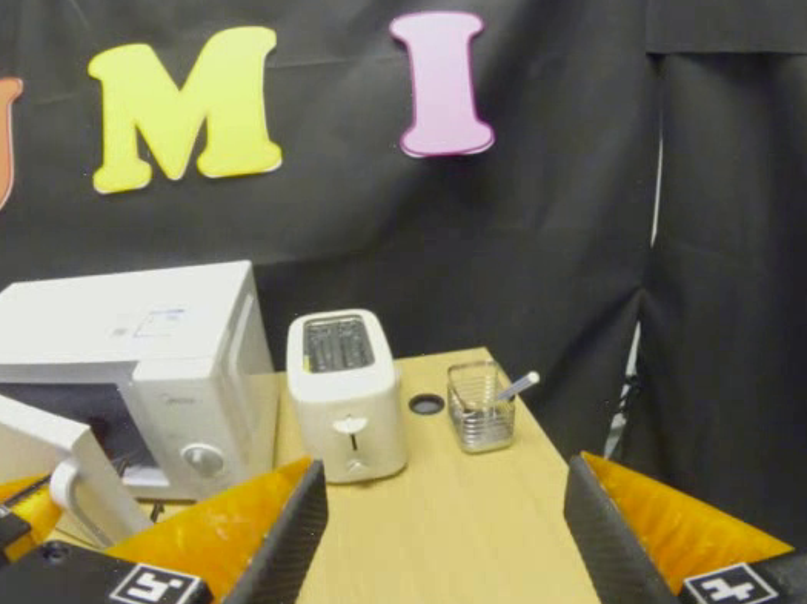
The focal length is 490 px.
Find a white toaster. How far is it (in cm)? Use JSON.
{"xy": [348, 397], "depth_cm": 50.8}
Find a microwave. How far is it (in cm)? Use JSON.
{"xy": [131, 348], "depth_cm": 41.9}
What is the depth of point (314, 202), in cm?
83.7
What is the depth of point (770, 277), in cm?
66.2
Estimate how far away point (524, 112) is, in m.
0.864
